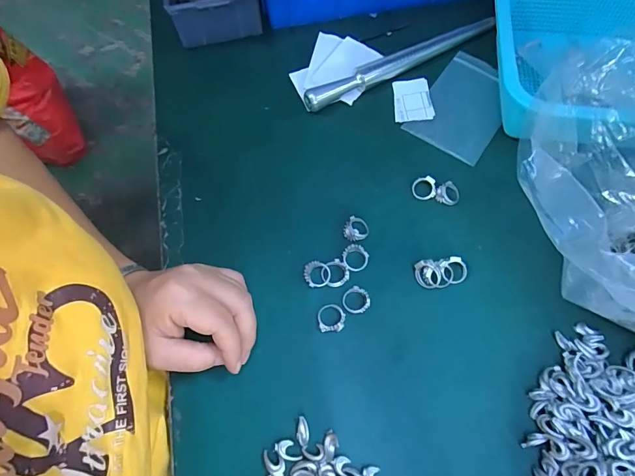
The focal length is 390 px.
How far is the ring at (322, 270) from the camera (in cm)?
32.6
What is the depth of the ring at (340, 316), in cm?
31.4
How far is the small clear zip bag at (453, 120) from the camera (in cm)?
39.4
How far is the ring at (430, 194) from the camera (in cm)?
35.7
